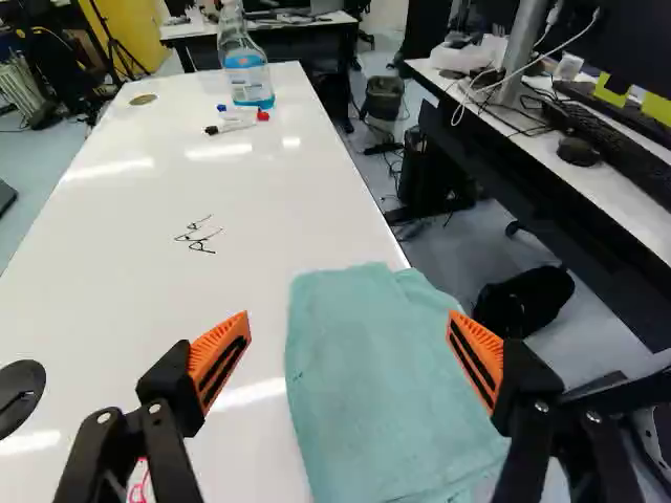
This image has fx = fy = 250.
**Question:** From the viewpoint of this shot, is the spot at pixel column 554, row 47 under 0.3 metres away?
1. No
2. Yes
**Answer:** 1

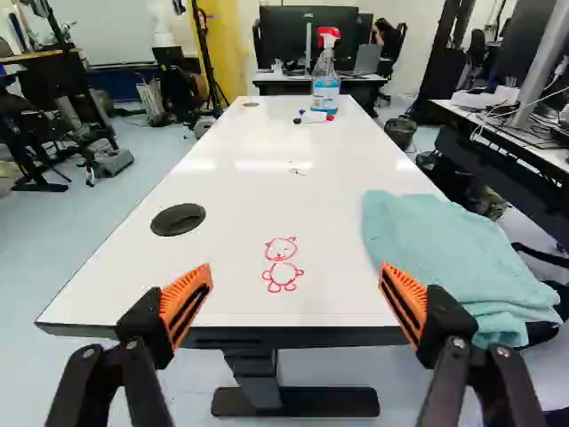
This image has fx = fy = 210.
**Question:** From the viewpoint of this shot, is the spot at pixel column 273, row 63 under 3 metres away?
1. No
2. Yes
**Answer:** 2

